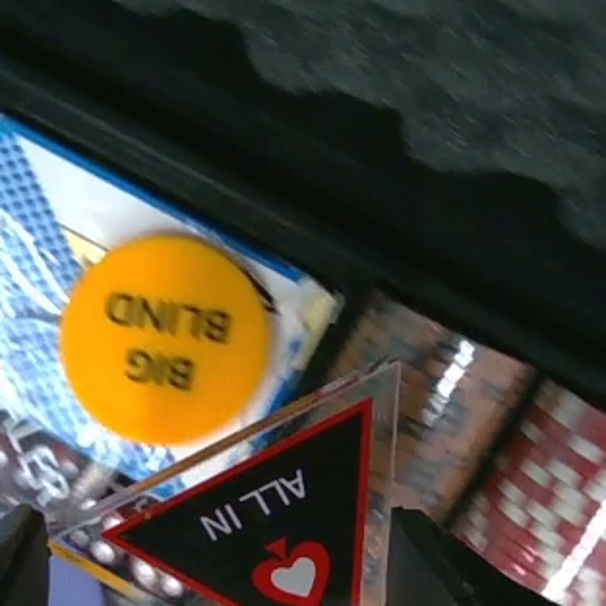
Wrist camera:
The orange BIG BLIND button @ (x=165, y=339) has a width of 51 millimetres.
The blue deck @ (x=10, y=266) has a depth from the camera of 202 millimetres.
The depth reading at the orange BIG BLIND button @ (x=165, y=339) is 192 millimetres.
